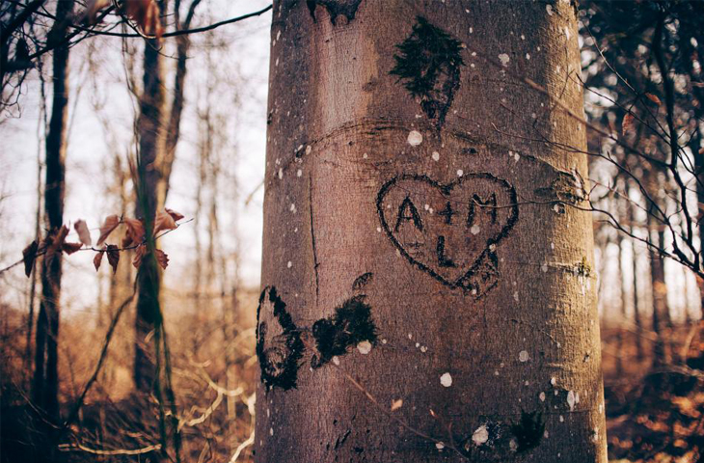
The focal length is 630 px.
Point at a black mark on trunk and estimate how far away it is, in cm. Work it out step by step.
Pixel: (430, 68)
Edge pixels: (421, 16), (439, 128)
Size in pixels = √((439 − 421)² + (128 − 16)²) = 113 px
True size ≈ 14.8 cm
Distance = focal length × true size ÷ size in pixels = 630 × 14.8 ÷ 113 = 82.5 cm
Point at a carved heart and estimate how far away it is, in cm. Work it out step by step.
Pixel: (450, 226)
Edge pixels: (377, 199), (499, 243)
Size in pixels = √((499 − 377)² + (243 − 199)²) = 130 px
True size ≈ 16.1 cm
Distance = focal length × true size ÷ size in pixels = 630 × 16.1 ÷ 130 = 78.0 cm
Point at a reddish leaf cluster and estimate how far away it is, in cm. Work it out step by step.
Pixel: (107, 249)
Edge pixels: (22, 253), (176, 226)
Size in pixels = √((176 − 22)² + (253 − 226)²) = 156 px
True size ≈ 24.9 cm
Distance = focal length × true size ÷ size in pixels = 630 × 24.9 ÷ 156 = 100.6 cm
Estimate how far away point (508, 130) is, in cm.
81.1
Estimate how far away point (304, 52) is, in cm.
88.3
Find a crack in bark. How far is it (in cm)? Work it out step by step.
Pixel: (313, 240)
Edge pixels: (309, 175), (317, 305)
Size in pixels = √((317 − 309)² + (305 − 175)²) = 130 px
True size ≈ 16.9 cm
Distance = focal length × true size ÷ size in pixels = 630 × 16.9 ÷ 130 = 81.9 cm
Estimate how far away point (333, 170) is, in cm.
81.1
